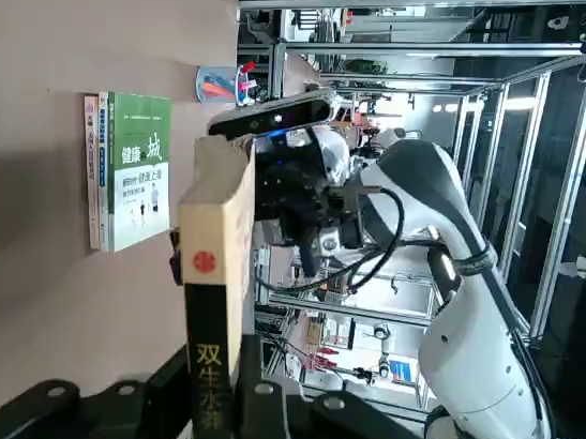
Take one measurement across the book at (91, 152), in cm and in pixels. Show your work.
Physical size: about 22.5 cm
Endpoints: (90, 95), (93, 247)
Apparent size = sqrt((93 - 90)^2 + (247 - 95)^2) = 152 px
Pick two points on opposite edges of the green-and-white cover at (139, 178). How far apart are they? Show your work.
Physical size: about 23.5 cm
Endpoints: (139, 95), (139, 241)
Apparent size = 241 - 95 = 146 px
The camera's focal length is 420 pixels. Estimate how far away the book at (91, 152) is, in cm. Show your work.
Distance from the camera = focal length * physical size / apparent size = 420 * 22.5 / 152 = 62.2 cm
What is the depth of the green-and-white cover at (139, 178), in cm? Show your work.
Distance from the camera = focal length * physical size / apparent size = 420 * 23.5 / 146 = 67.6 cm
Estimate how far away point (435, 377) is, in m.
0.437
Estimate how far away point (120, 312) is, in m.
0.749
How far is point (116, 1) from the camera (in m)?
0.632
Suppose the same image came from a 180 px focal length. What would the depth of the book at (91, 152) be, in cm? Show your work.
Distance from the camera = focal length * physical size / apparent size = 180 * 22.5 / 152 = 26.6 cm
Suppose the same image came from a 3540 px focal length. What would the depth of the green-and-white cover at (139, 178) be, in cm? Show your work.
Distance from the camera = focal length * physical size / apparent size = 3540 * 23.5 / 146 = 569.8 cm
